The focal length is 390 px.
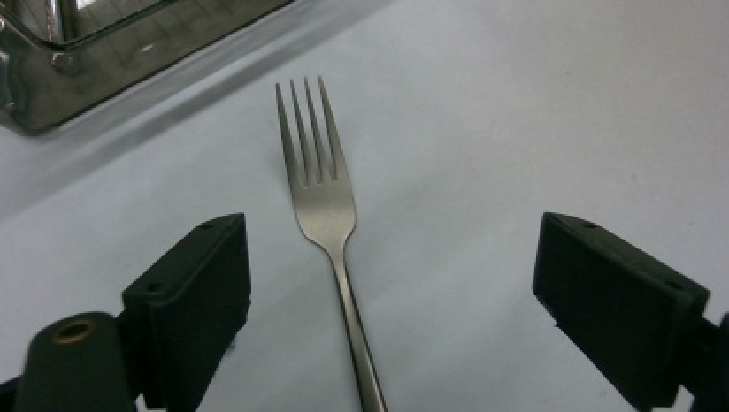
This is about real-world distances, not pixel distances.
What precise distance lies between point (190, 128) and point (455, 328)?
0.435 ft

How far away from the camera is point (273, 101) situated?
16.5 cm

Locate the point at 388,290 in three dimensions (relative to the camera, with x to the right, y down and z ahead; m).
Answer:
(0.009, 0.032, 0.146)

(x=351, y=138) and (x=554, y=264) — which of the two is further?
(x=351, y=138)

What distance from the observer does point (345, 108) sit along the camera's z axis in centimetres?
16.7

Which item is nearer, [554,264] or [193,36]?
[554,264]

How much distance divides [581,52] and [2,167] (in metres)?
0.25

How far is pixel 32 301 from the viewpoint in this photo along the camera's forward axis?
5.31 inches

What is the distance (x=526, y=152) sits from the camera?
0.547 feet

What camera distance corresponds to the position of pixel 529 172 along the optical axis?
16.4 centimetres

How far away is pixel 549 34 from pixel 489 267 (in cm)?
12.0

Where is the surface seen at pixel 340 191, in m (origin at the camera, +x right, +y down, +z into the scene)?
(-0.010, -0.006, 0.155)

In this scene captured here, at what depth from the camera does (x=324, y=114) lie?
16.4 centimetres

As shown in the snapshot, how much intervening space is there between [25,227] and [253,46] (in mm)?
115

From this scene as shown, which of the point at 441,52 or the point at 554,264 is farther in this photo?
the point at 441,52

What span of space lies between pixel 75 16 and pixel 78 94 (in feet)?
0.16

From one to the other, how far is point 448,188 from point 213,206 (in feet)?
0.31

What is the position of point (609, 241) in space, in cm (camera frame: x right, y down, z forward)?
(5.1, 0.7, 8.0)

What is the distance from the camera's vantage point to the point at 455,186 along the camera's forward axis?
0.525 feet

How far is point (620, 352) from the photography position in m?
0.07

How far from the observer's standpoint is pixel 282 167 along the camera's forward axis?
0.514ft

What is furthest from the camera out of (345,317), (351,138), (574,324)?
(351,138)

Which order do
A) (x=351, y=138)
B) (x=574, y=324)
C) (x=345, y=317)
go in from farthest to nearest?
(x=351, y=138), (x=345, y=317), (x=574, y=324)
